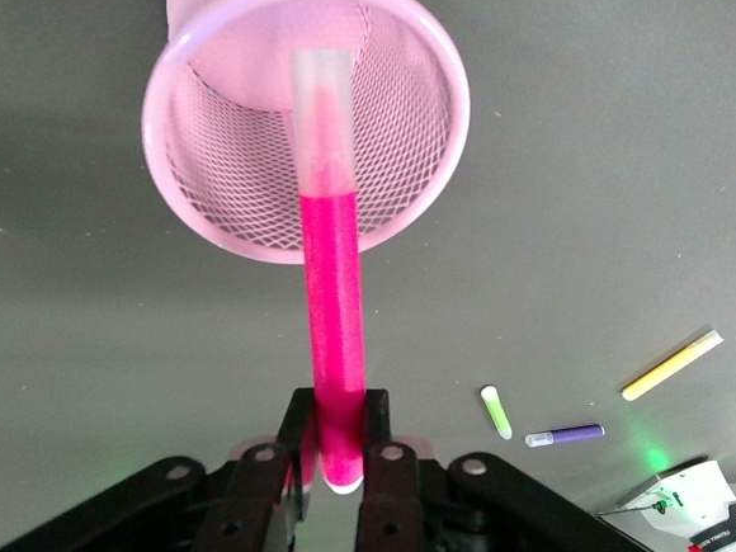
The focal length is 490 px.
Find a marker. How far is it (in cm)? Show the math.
Location: (333, 300)
Endpoints: (305, 271), (360, 268)
Span in the image = sqrt((360 - 305)^2 + (271 - 268)^2) = 55 px
Actual span: about 1.5 cm
Distance from the camera = focal length * actual span / span in the image = 490 * 1.5 / 55 = 13.4 cm
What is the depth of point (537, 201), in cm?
32.0
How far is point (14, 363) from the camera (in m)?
0.293
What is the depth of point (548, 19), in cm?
23.2
